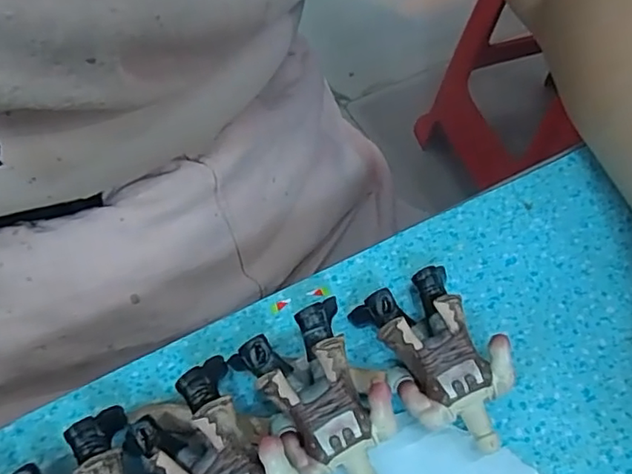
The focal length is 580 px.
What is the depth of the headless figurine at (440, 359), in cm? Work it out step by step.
Edges: (382, 288), (490, 453)
Actual size ≈ 6.4 cm
Size in pixels = √((490 - 382)² + (453 - 288)²) = 197 px
Depth = focal length × actual size / size in pixels = 580 × 6.4 / 197 = 18.8 cm
